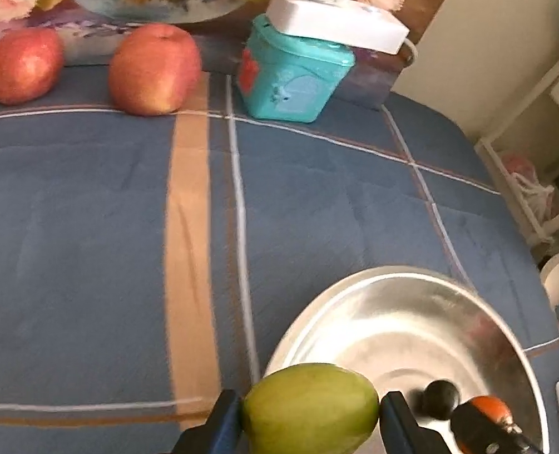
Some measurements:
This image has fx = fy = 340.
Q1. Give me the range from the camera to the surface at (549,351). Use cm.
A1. 27.3cm

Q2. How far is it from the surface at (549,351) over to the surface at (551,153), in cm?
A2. 51.4cm

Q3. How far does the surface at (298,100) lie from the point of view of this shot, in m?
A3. 0.293m

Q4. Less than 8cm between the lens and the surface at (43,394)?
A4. Nope

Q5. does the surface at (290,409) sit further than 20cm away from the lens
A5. Nope

